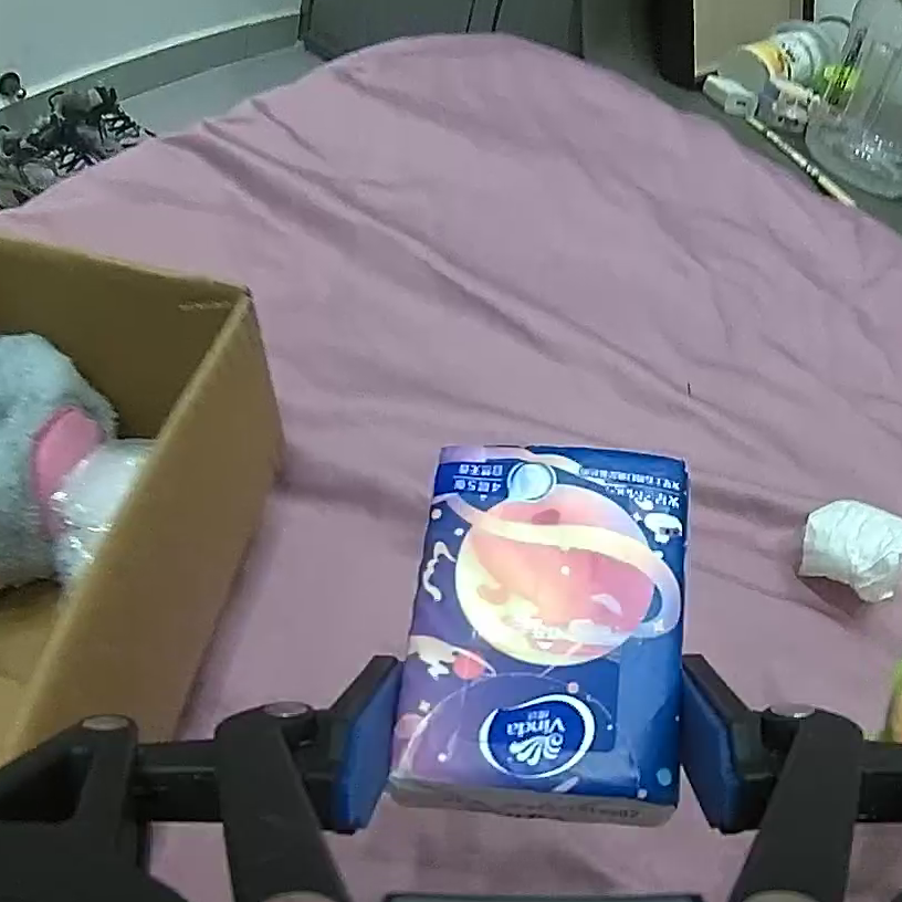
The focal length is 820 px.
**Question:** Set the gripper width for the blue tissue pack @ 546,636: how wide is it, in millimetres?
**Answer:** around 45 millimetres

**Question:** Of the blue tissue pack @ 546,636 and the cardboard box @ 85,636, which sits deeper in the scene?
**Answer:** the cardboard box

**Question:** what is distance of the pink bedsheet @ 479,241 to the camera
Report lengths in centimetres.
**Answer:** around 44 centimetres

